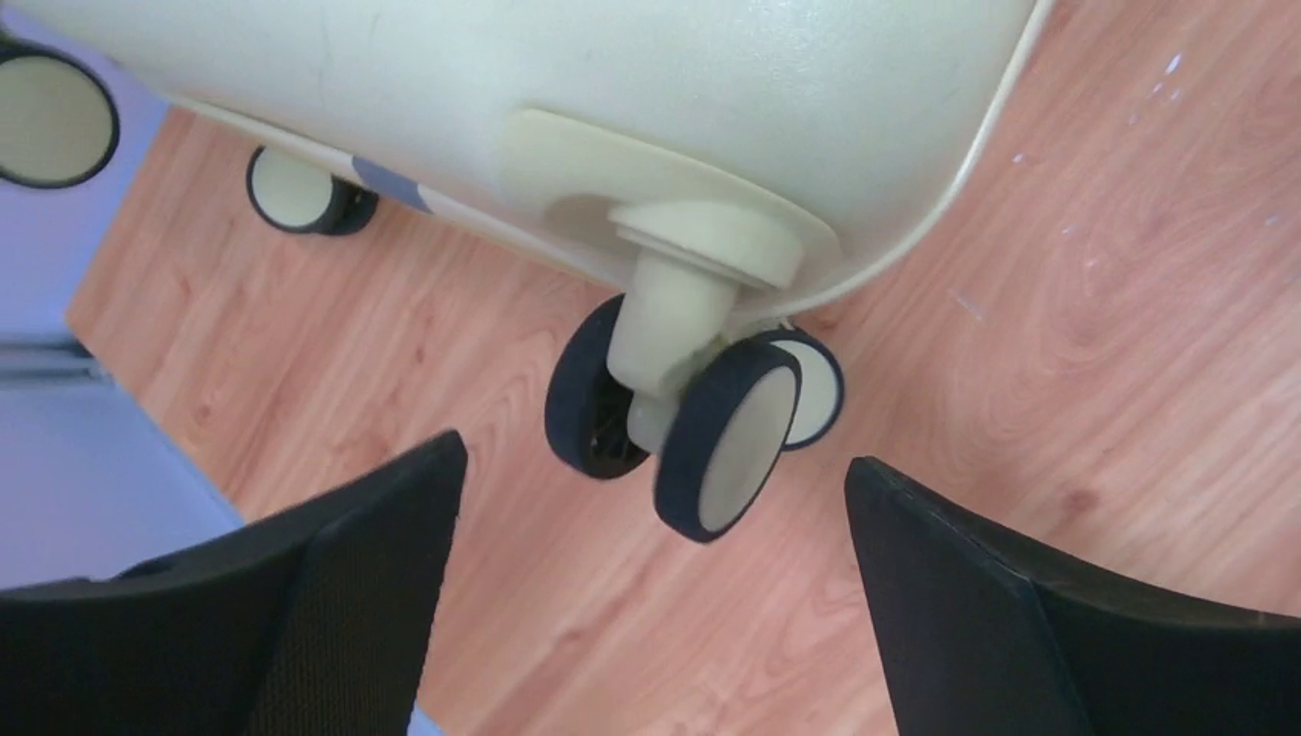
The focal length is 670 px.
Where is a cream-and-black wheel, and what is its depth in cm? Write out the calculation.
Pixel: (60, 126)
Edges: (59, 52), (59, 187)
Size in pixels = 187 - 52 = 135 px
True size ~ 5.1 cm
Distance = focal length * true size / size in pixels = 670 * 5.1 / 135 = 25.3 cm
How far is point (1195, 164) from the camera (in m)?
0.285
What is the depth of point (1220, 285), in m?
0.284
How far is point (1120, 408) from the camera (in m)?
0.297
